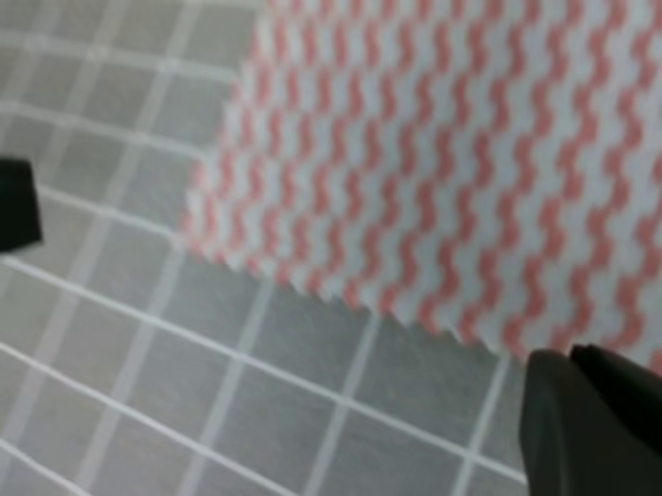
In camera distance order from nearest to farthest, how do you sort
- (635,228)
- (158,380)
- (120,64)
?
(635,228), (158,380), (120,64)

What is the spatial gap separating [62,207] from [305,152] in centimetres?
12.8

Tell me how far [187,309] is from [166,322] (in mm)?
12

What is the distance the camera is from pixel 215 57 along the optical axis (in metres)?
0.29

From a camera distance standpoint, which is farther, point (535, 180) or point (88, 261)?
point (88, 261)

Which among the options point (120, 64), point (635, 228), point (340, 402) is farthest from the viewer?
point (120, 64)

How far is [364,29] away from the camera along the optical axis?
26.3 centimetres

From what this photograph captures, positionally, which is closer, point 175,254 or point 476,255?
point 476,255

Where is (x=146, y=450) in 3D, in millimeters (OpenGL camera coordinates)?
(-71, -75, -259)

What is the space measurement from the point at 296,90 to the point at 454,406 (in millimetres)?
145

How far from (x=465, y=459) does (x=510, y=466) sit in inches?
0.56

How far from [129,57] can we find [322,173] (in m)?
0.13

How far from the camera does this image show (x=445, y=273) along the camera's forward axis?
0.23 meters

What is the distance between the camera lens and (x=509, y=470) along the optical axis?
0.20 m

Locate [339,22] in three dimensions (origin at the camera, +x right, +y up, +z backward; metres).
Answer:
(0.008, 0.104, -0.268)

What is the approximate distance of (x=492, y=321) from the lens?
21.6cm

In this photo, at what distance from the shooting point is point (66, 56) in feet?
1.08

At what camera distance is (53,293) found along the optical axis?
0.29 m

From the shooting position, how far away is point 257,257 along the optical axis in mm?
256

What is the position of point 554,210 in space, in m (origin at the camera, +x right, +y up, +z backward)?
(0.080, 0.019, -0.217)

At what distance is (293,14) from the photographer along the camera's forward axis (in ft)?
0.91

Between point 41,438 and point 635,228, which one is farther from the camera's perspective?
point 41,438
